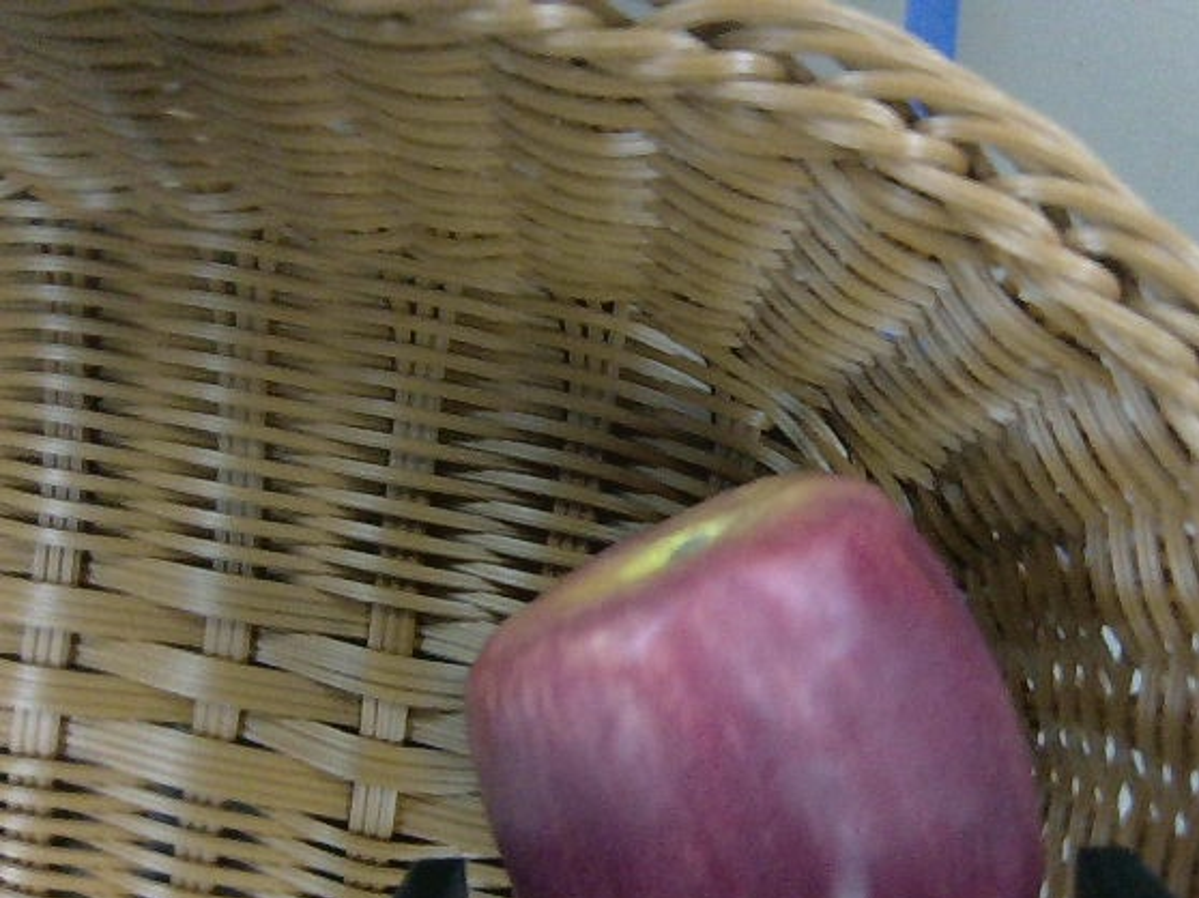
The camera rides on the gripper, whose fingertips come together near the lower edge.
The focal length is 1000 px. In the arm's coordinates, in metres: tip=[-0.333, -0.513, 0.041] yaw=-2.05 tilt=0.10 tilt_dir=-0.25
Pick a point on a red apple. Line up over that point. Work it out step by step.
Red apple: at (753, 757)
Where the gripper would land: (765, 875)
Offset right in the image ≈ -0.002 m
Offset up in the image ≈ 0.028 m
Image right, in the arm's axes = (cos(yaw), sin(yaw)) = (cos(-2.05), sin(-2.05)) = (-0.461, -0.887)
Image up, in the arm's axes = (-sin(yaw), cos(yaw)) = (0.887, -0.461)
Move = offset right * image right + offset up * image up = -0.002 * (-0.461, -0.887) + 0.028 * (0.887, -0.461) = (0.026, -0.011) m
New position = tip + move = (-0.333, -0.513) + (0.026, -0.011) = (-0.307, -0.524) m
Length of the move = sqrt(0.026^2 + (-0.011)^2) = 0.028 m
Lined up to begin with (within 0.02 m)? 0.028 >= 0.02, so no
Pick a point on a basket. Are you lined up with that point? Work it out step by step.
Basket: at (398, 301)
Where the gripper would land: (765, 875)
Offset right in the image ≈ -0.064 m
Offset up in the image ≈ 0.097 m
Image right, in the arm's axes = (cos(yaw), sin(yaw)) = (cos(-2.05), sin(-2.05)) = (-0.461, -0.887)
Image up, in the arm's axes = (-sin(yaw), cos(yaw)) = (0.887, -0.461)
Move = offset right * image right + offset up * image up = -0.064 * (-0.461, -0.887) + 0.097 * (0.887, -0.461) = (0.116, 0.012) m
New position = tip + move = (-0.333, -0.513) + (0.116, 0.012) = (-0.217, -0.501) m
Length of the move = sqrt(0.116^2 + 0.012^2) = 0.117 m
Lined up (within 0.02 m)? 0.117 >= 0.02, so no
